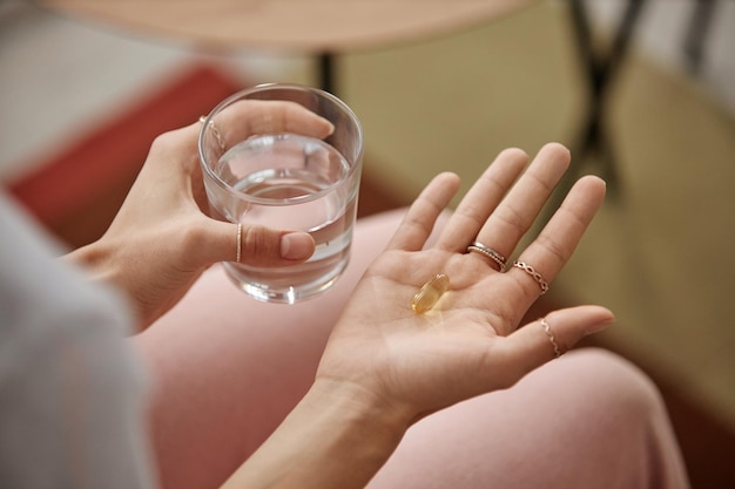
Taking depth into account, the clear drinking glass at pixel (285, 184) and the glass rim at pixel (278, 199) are 19 mm apart.
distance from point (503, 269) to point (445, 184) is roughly 59 mm
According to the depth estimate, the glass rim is 616 mm from the camera.
